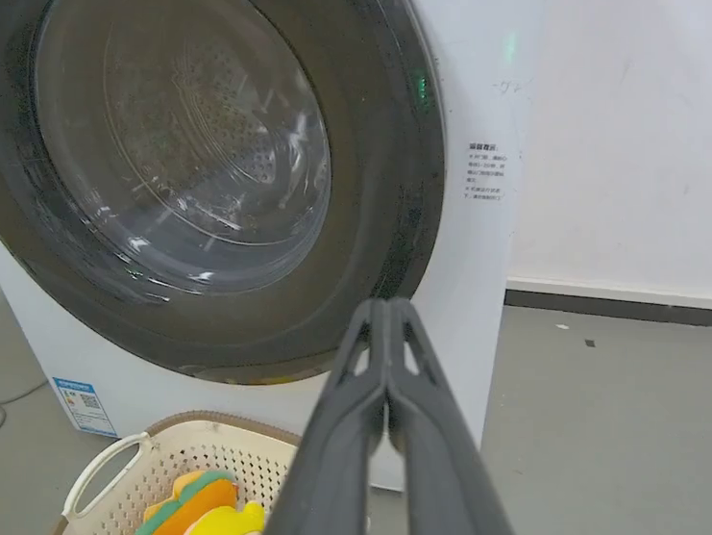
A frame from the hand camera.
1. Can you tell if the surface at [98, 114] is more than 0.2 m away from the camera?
yes
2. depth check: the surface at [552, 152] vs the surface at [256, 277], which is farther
the surface at [552, 152]
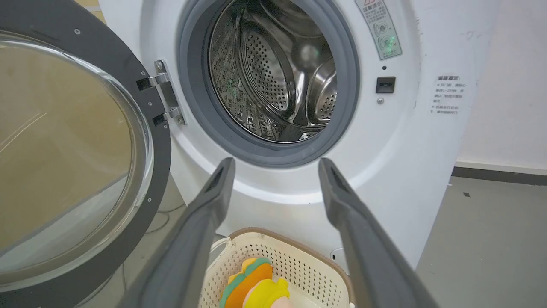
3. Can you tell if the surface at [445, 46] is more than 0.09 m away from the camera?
yes
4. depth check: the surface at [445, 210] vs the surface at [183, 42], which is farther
the surface at [445, 210]
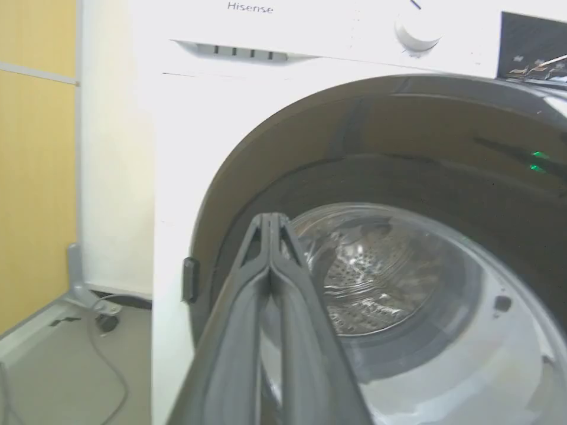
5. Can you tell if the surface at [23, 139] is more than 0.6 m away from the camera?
yes
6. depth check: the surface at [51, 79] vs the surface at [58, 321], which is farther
the surface at [58, 321]
